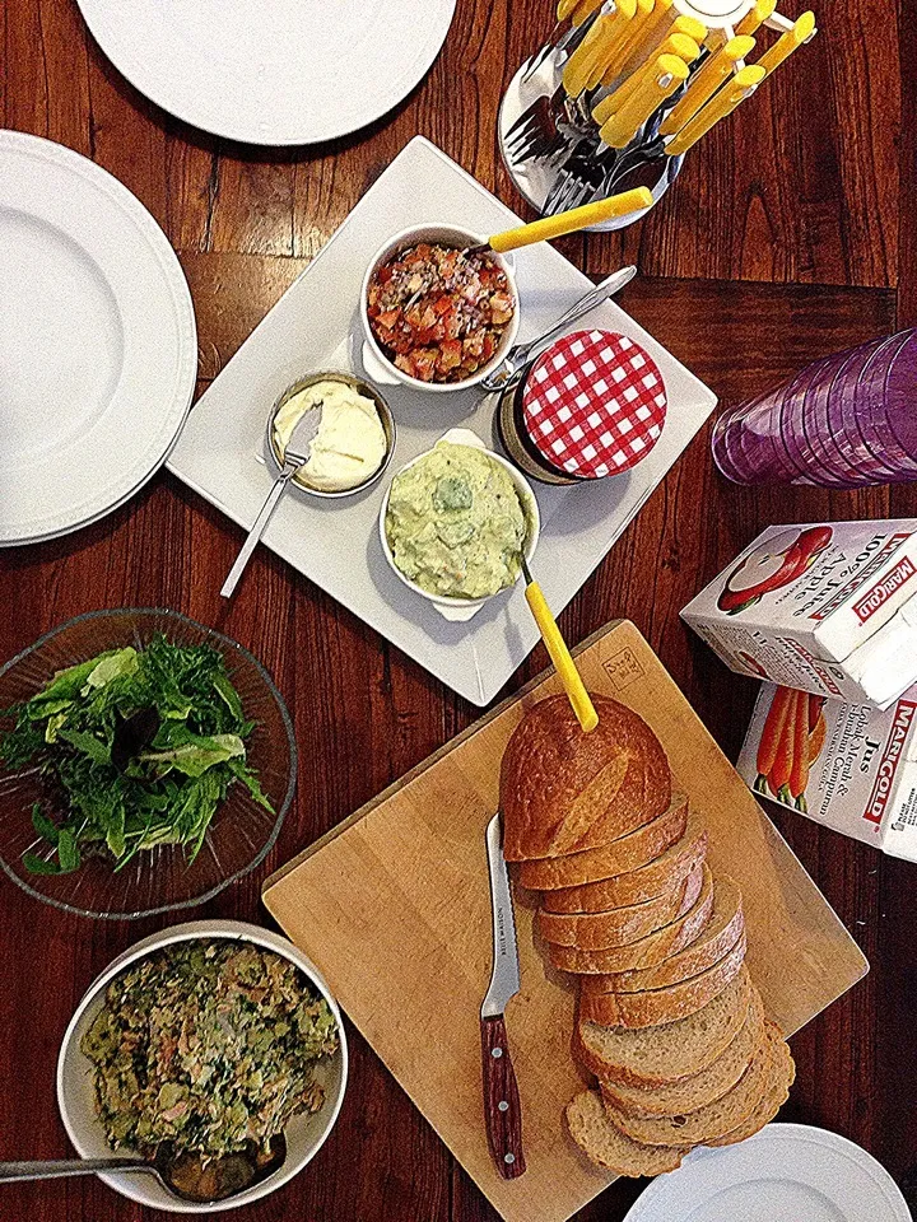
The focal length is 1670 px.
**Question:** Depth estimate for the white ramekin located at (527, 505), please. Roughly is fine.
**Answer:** 1165 millimetres

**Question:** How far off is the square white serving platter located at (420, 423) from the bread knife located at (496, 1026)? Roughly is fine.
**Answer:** 439 millimetres

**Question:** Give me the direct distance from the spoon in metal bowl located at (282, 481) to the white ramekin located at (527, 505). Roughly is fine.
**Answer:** 171 millimetres

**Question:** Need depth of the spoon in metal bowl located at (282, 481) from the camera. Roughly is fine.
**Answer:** 1149 millimetres

